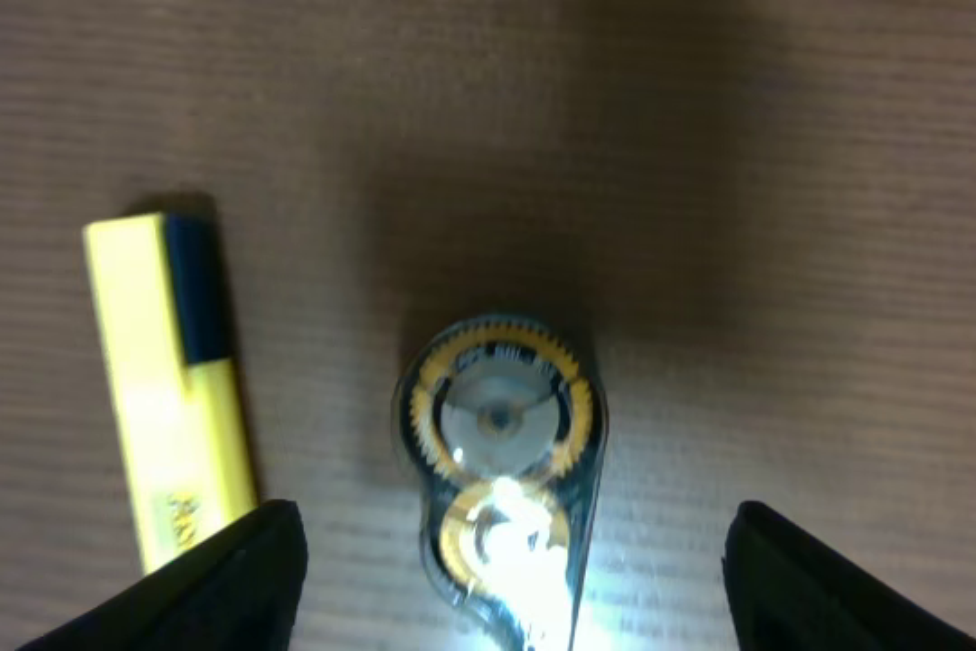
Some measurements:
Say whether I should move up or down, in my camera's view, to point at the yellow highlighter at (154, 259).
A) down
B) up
B) up
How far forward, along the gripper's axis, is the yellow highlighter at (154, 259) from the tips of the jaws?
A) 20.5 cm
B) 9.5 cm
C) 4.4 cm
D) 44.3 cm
C) 4.4 cm
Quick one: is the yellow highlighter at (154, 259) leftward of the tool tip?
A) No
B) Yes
B) Yes
